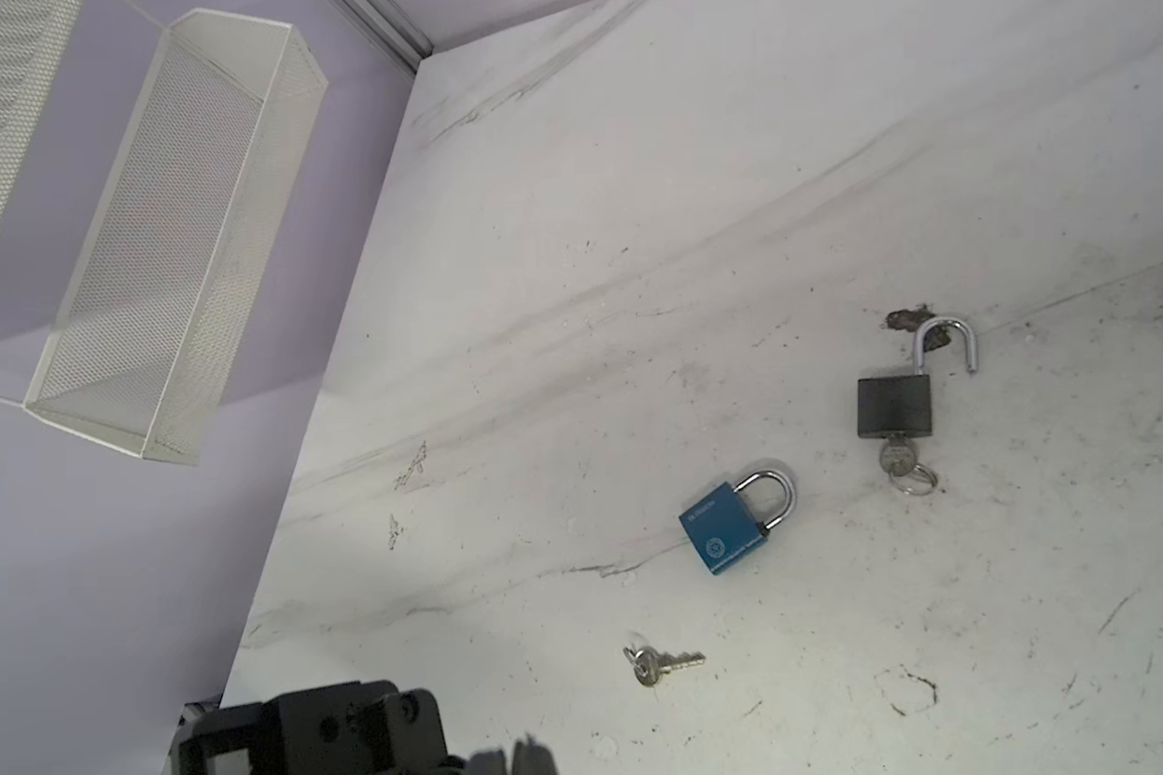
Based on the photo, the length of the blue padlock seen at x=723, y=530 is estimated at 64 millimeters.
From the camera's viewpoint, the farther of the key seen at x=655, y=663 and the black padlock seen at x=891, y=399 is the key.
